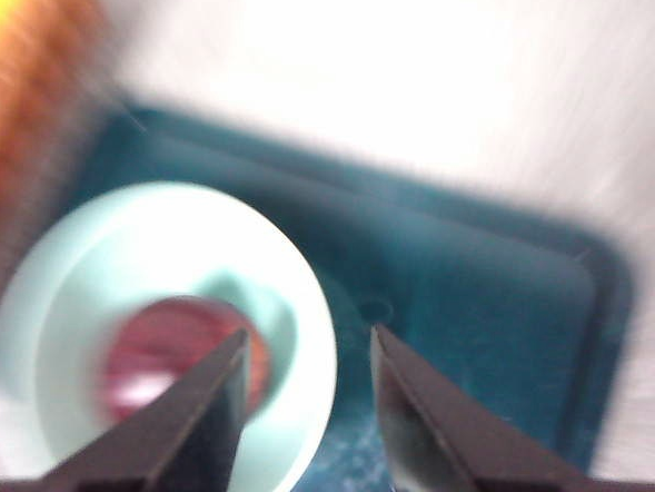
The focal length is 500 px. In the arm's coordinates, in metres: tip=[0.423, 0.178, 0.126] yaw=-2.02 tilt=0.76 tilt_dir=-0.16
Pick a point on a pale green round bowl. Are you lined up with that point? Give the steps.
Pale green round bowl: at (89, 293)
Going straight down, the gripper lands at: (366, 368)
Offset right in the image ~ -0.108 m
Offset up in the image ~ 0.029 m
Image right, in the arm's axes = (cos(yaw), sin(yaw)) = (cos(-2.02), sin(-2.02)) = (-0.434, -0.901)
Image up, in the arm's axes = (-sin(yaw), cos(yaw)) = (0.901, -0.434)
Move = offset right * image right + offset up * image up = -0.108 * (-0.434, -0.901) + 0.029 * (0.901, -0.434) = (0.073, 0.085) m
Target = tip + move = (0.423, 0.178) + (0.073, 0.085) = (0.496, 0.263) m
Distance to move = sqrt(0.073**2 + 0.085**2) = 0.112 m
Lined up (within 0.02 m)? 0.112 >= 0.02, so no
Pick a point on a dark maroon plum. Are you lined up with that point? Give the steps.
Dark maroon plum: at (159, 358)
Going straight down, the gripper lands at: (366, 368)
Offset right in the image ~ -0.076 m
Offset up in the image ~ 0.002 m
Image right, in the arm's axes = (cos(yaw), sin(yaw)) = (cos(-2.02), sin(-2.02)) = (-0.434, -0.901)
Image up, in the arm's axes = (-sin(yaw), cos(yaw)) = (0.901, -0.434)
Move = offset right * image right + offset up * image up = -0.076 * (-0.434, -0.901) + 0.002 * (0.901, -0.434) = (0.035, 0.068) m
Target = tip + move = (0.423, 0.178) + (0.035, 0.068) = (0.458, 0.246) m
Distance to move = sqrt(0.035**2 + 0.068**2) = 0.076 m
Lined up (within 0.02 m)? 0.076 >= 0.02, so no
